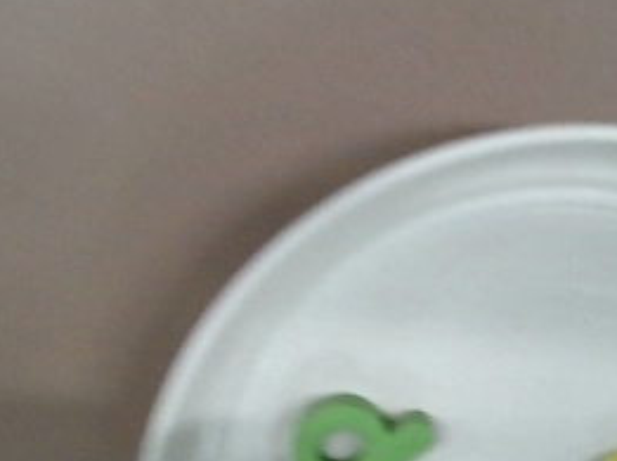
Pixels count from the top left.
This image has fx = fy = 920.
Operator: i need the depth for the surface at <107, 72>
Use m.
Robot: Around 0.216 metres
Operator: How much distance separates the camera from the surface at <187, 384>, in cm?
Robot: Around 20.5 centimetres
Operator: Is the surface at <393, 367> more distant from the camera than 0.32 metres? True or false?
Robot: False
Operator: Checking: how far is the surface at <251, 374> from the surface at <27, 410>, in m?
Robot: Around 0.060 metres
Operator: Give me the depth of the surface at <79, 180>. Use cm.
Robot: Around 22.1 centimetres
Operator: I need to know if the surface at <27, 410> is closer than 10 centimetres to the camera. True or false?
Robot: False
